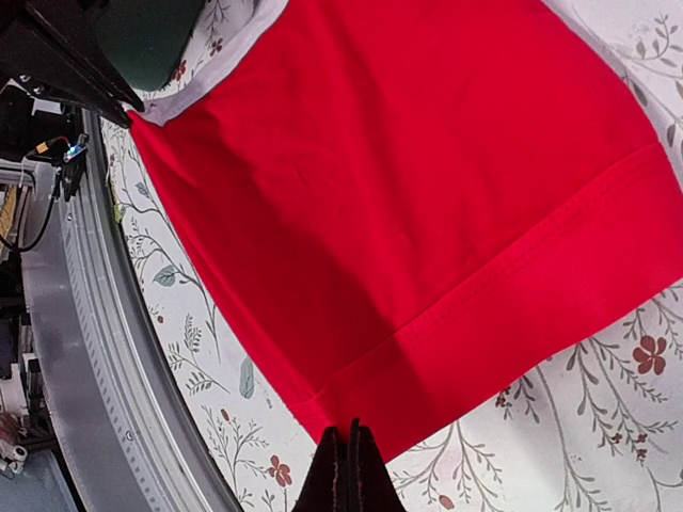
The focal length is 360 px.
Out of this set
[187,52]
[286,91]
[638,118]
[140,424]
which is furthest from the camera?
[140,424]

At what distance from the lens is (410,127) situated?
12.1 centimetres

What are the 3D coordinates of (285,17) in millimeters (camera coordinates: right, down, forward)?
(-28, -115, 150)

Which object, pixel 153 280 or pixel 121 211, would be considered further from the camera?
pixel 121 211

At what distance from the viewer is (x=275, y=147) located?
0.140 meters

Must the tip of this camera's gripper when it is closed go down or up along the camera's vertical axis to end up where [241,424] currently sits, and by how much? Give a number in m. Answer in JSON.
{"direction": "down", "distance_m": 0.047}

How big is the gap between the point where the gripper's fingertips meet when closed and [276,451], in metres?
0.106

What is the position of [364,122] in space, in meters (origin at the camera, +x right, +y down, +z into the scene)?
(0.008, -0.048, 0.127)

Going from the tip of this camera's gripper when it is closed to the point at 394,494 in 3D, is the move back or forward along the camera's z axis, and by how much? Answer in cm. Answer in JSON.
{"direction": "back", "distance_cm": 3.2}

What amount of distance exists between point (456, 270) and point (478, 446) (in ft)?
0.236

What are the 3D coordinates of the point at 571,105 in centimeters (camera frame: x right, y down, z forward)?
(7.6, -4.9, 9.7)

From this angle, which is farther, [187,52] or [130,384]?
[130,384]

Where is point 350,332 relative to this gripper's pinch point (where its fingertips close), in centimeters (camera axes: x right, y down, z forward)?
(0.1, -2.7, 2.4)

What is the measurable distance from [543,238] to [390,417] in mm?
74

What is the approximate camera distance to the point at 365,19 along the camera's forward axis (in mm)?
132

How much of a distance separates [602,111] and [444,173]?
0.060 meters

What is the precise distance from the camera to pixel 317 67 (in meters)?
0.138

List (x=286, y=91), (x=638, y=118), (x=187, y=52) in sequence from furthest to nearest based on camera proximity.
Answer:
(x=187, y=52) → (x=286, y=91) → (x=638, y=118)

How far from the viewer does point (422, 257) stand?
0.378 feet

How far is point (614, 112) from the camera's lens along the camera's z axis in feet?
0.299

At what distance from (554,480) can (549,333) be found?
0.063m

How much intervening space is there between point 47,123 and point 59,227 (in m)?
0.149

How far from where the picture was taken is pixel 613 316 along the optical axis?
0.094 metres

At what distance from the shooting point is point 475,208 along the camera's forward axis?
0.362 ft

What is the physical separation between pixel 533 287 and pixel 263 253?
92 millimetres

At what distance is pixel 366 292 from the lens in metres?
0.121

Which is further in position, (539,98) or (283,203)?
(283,203)
